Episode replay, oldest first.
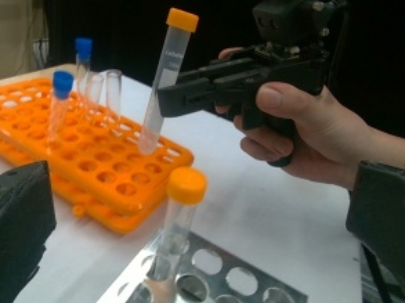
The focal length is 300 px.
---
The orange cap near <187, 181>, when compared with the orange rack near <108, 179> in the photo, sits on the right.
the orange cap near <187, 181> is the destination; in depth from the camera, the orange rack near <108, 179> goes closer
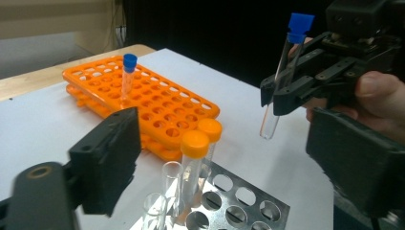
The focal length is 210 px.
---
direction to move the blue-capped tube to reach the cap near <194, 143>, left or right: left
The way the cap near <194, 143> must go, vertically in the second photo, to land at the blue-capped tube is up.
